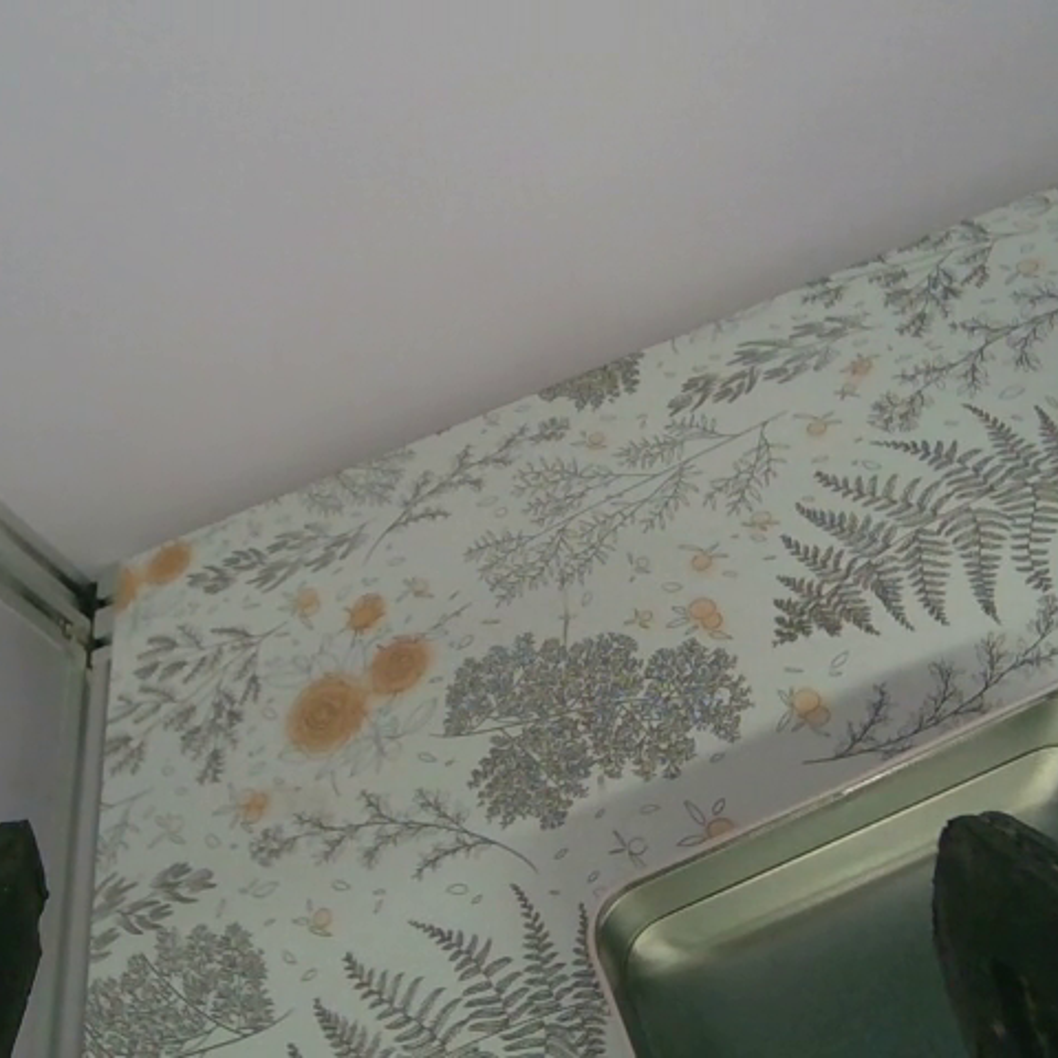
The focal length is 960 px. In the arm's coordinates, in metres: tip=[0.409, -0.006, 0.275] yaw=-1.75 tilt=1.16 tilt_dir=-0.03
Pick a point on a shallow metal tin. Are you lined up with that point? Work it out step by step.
Shallow metal tin: at (768, 942)
Spot straight below the gripper: below the image
Gap right in the image ≈ 0.012 m
Gap up in the image ≈ 0.068 m
Image right, in the arm's axes = (cos(yaw), sin(yaw)) = (cos(-1.75), sin(-1.75)) = (-0.178, -0.984)
Image up, in the arm's axes = (-sin(yaw), cos(yaw)) = (0.984, -0.178)
Move = gap right × image right + gap up × image up = 0.012 × (-0.178, -0.984) + 0.068 × (0.984, -0.178) = (0.065, -0.024) m
Target = tip + move = (0.409, -0.006) + (0.065, -0.024) = (0.474, -0.030) m
Length of the move = √(0.065² + (-0.024)²) = 0.069 m
Lined up (within 0.02 m)? 0.069 ≥ 0.02, so no
